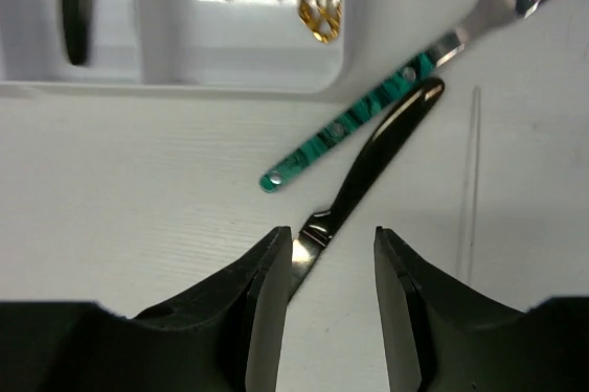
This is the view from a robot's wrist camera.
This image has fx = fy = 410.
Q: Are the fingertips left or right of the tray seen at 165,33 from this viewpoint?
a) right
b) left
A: a)
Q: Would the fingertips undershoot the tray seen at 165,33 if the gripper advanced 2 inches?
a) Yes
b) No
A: a)
